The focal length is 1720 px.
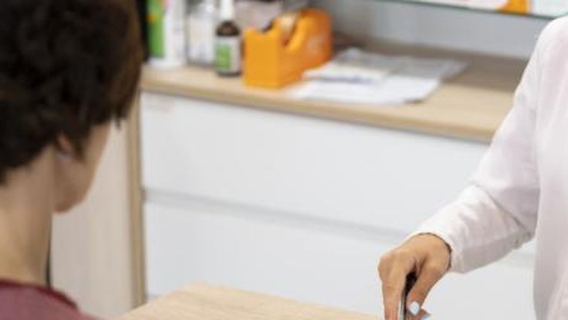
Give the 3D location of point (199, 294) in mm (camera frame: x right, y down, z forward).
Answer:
(-122, 193, 2499)

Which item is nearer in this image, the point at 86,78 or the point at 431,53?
the point at 86,78

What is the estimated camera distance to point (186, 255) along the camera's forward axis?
13.4 ft

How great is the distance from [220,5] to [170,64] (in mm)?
180

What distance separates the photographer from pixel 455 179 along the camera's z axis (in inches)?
144

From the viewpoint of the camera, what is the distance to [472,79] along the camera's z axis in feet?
12.9

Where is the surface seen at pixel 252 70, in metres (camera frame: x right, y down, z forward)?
(-0.07, -0.20, 3.90)

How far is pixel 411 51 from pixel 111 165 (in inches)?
30.0

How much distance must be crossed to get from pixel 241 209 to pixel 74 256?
44 centimetres

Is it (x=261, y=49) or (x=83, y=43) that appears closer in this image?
(x=83, y=43)

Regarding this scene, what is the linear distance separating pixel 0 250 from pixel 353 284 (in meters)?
2.58

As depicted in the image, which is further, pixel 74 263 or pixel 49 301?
pixel 74 263

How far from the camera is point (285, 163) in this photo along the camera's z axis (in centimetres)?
389

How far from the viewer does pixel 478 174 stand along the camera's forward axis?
2492 mm

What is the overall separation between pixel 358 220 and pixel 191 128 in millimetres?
456

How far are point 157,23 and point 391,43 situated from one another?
0.58 m

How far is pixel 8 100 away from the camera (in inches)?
49.4

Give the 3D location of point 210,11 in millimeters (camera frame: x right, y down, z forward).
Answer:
(-170, -343, 4000)

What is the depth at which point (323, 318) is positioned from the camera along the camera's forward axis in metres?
2.40

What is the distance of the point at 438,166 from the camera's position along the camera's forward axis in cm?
368

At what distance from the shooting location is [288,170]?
3.89m
